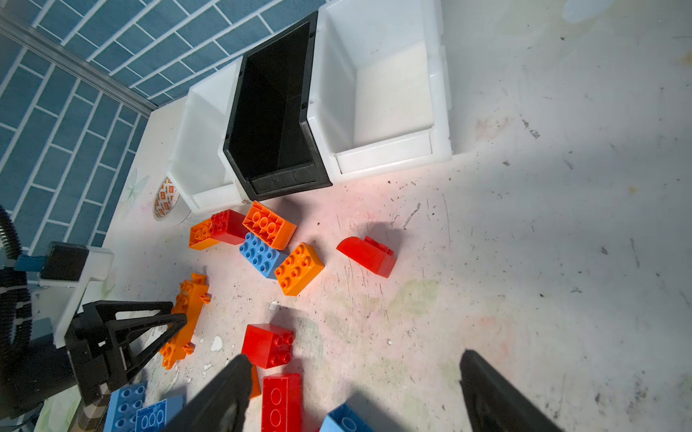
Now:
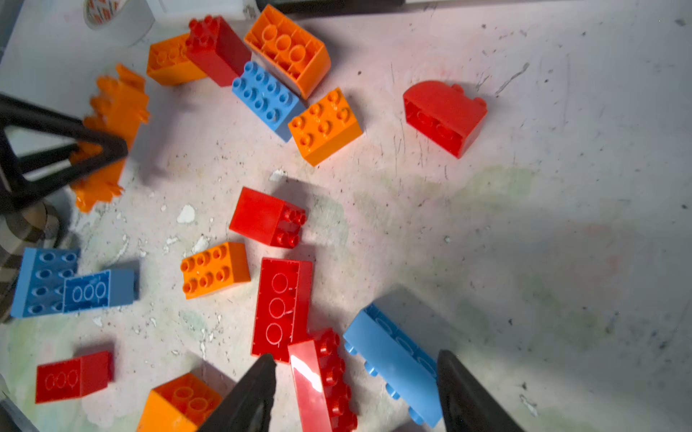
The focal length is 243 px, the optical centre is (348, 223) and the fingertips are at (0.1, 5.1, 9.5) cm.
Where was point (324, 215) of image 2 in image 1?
[306, 333]
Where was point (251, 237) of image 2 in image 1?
[254, 362]
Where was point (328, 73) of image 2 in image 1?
[298, 228]
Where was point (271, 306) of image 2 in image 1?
[271, 417]
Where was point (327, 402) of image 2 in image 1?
out of view
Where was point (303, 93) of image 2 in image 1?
[280, 249]
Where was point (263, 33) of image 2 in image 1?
[253, 217]
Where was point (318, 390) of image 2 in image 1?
out of view
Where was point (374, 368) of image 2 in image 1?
out of view
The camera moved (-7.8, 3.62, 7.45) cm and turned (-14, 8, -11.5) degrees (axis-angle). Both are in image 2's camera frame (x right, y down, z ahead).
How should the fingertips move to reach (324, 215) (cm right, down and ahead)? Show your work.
Match in image 1: (306, 333)
Lens distortion: small
With the camera's turn undone = (306, 333) rotated by (14, -8, 11.5) degrees = (259, 257)
Shift in x = 259 - 324 = -65 px
Pixels from centre = 259 - 348 = -89 px
Depth = (focal length * move right - pixels from centre * move ahead) / shift = (243 * (-7.8) - (-89) * 7.45) / (-65) = (-1895.4 - (-663.05)) / (-65) = -1232.35 / (-65) = 19.0 cm
Right of the camera = (x - centre x) * depth / focal length = (324 - 348) * 19.0 / 243 = -1.9 cm
Down from the camera = (y - centre y) * depth / focal length = (215 - 223) * 19.0 / 243 = -0.6 cm
From the fingertips = (right, down, depth) - fingertips = (-1.9, -0.6, 19.0) - (0.1, 5.1, 9.5) = (-2.0, -5.7, 9.5) cm
Between the fingers? no
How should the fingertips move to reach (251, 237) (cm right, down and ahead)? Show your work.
Match in image 1: (254, 362)
Lens distortion: small
With the camera's turn undone = (254, 362) rotated by (14, -8, 11.5) degrees = (204, 275)
Shift in x = 204 - 251 = -47 px
Pixels from centre = 204 - 348 = -144 px
Depth = (focal length * move right - pixels from centre * move ahead) / shift = (243 * (-7.8) - (-144) * 7.45) / (-47) = (-1895.4 - (-1072.8)) / (-47) = -822.6 / (-47) = 17.5 cm
Right of the camera = (x - centre x) * depth / focal length = (251 - 348) * 17.5 / 243 = -7.0 cm
Down from the camera = (y - centre y) * depth / focal length = (237 - 223) * 17.5 / 243 = 1.0 cm
From the fingertips = (right, down, depth) - fingertips = (-7.0, 1.0, 17.5) - (0.1, 5.1, 9.5) = (-7.1, -4.1, 8.0) cm
Between the fingers? no
